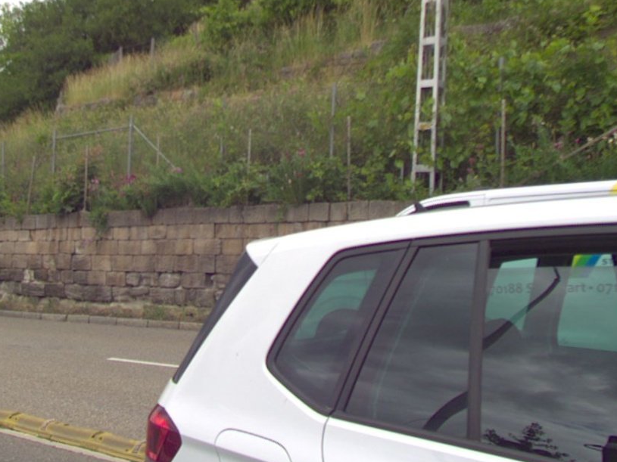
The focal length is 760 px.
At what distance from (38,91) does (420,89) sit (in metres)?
22.2

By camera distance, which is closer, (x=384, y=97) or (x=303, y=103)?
(x=384, y=97)

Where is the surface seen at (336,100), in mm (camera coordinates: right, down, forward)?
(452, -2223, 13519)

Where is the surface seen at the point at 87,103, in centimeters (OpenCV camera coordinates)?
(-756, -426, 2507)

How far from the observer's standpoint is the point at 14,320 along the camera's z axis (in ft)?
49.7

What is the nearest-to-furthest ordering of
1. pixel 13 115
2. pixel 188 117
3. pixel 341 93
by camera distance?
pixel 341 93, pixel 188 117, pixel 13 115

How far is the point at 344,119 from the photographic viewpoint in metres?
13.3

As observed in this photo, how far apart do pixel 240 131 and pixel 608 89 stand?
734cm

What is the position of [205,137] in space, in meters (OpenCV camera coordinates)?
(-2.23, -1.99, 16.24)

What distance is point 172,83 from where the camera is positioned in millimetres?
21511

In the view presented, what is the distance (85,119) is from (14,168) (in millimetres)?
2665

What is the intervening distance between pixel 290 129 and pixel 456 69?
13.2 feet

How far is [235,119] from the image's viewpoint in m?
14.3

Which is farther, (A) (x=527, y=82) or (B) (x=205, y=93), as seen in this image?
(B) (x=205, y=93)

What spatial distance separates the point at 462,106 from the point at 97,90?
1497cm

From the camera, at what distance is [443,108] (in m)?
11.5

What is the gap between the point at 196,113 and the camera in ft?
56.3

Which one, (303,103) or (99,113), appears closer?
(303,103)

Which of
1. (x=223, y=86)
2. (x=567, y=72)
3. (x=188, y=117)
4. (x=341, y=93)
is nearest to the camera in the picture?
(x=567, y=72)

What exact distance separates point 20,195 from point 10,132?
830 centimetres

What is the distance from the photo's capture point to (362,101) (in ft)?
42.9

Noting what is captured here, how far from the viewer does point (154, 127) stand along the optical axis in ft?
59.1

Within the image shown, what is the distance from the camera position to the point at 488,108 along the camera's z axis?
12084mm
